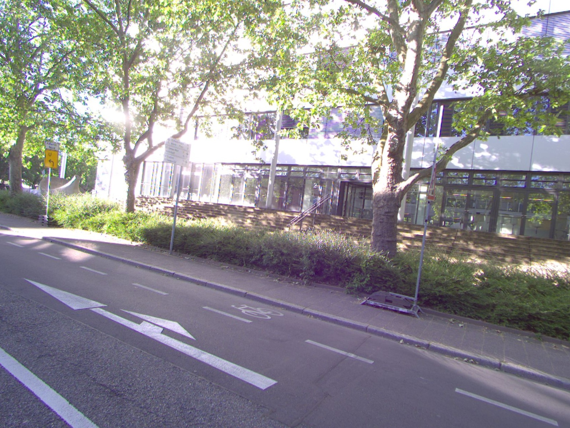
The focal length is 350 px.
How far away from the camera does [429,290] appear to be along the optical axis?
753cm

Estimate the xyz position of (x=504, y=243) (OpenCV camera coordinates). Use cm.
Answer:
(850, 111, 1381)

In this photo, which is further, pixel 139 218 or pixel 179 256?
pixel 139 218

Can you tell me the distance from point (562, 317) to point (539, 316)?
1.28 feet

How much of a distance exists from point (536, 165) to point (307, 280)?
1499cm

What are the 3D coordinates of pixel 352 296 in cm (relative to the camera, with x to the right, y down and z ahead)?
(155, 184, 811)

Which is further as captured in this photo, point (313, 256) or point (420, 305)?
point (313, 256)

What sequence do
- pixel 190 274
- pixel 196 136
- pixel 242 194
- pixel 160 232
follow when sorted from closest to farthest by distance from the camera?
pixel 190 274
pixel 160 232
pixel 242 194
pixel 196 136

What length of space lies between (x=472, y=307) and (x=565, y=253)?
8096mm

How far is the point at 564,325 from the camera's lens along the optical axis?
21.1ft

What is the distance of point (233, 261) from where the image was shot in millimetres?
10259

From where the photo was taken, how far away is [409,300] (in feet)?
24.2

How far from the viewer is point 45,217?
14.8 m

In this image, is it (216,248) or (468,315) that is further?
(216,248)

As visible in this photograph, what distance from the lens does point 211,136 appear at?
16.0 metres

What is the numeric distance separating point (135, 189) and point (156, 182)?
18834mm

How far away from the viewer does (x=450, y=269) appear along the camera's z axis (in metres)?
8.44

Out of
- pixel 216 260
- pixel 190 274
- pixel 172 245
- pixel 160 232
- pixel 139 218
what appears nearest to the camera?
pixel 190 274

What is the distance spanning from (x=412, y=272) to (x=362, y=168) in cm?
1433

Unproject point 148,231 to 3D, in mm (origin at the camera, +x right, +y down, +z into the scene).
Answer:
(-4784, 596, 12205)

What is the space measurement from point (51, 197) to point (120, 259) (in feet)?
28.4

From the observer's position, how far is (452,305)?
23.9 feet

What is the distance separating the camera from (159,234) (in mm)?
11844
